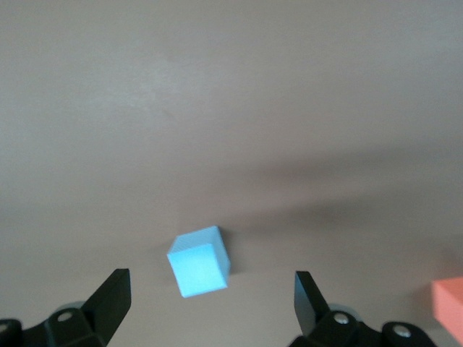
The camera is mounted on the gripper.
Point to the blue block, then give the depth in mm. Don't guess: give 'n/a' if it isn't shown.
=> x=199, y=262, 342 mm
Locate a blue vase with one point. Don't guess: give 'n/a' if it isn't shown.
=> n/a
